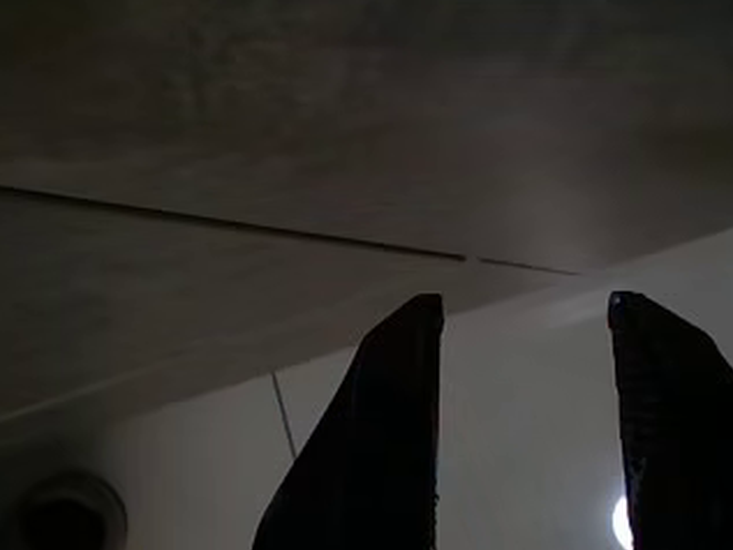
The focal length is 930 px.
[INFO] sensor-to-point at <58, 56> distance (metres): 0.10
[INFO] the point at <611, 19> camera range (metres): 0.12
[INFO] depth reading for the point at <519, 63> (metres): 0.13
